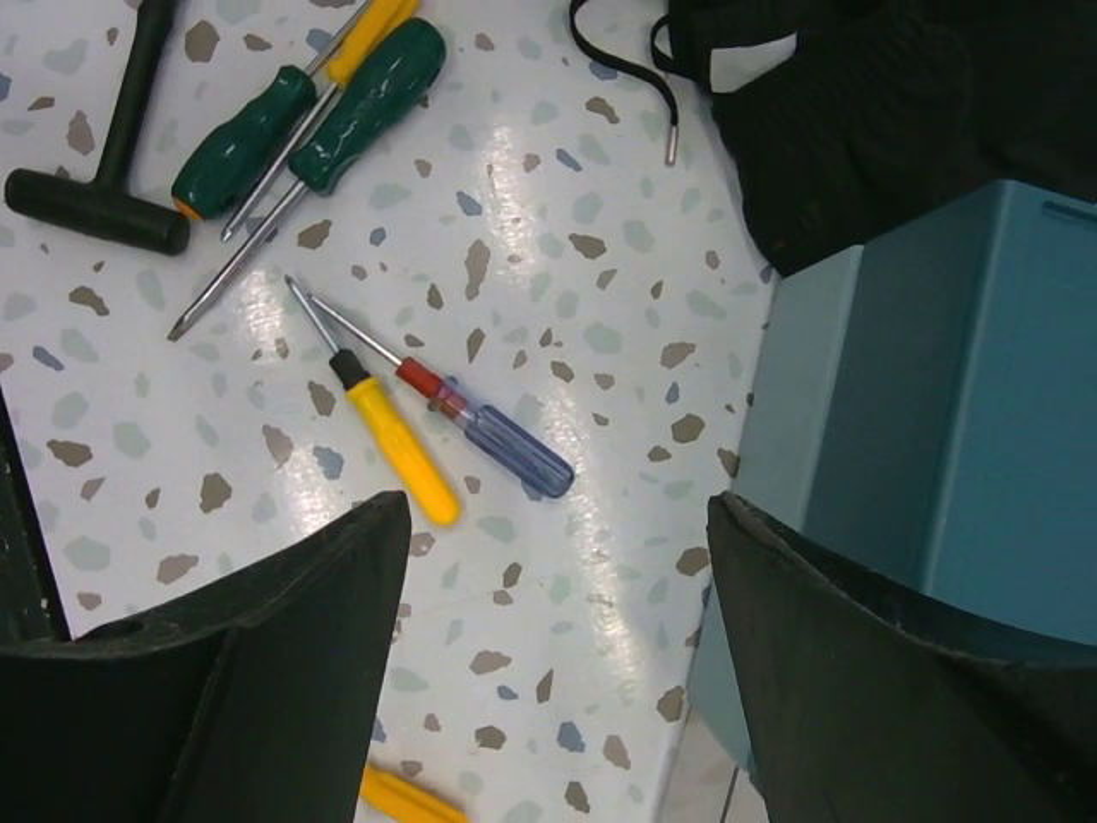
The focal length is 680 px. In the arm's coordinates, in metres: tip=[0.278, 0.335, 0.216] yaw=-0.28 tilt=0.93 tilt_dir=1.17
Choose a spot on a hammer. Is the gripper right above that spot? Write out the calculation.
Hammer: at (100, 210)
Spot straight below the gripper: (498, 473)
Error right in the picture ≈ -0.184 m
Error up in the picture ≈ 0.122 m
Picture right, in the arm's axes = (cos(yaw), sin(yaw)) = (cos(-0.28), sin(-0.28)) = (0.961, -0.276)
Picture up, in the arm's axes = (-sin(yaw), cos(yaw)) = (0.276, 0.961)
Move = error right × picture right + error up × picture up = -0.184 × (0.961, -0.276) + 0.122 × (0.276, 0.961) = (-0.143, 0.168) m
Target = tip + move = (0.278, 0.335) + (-0.143, 0.168) = (0.135, 0.503) m
Length of the move = √((-0.143)² + 0.168²) = 0.221 m
Lined up (within 0.02 m)? 0.221 ≥ 0.02, so no
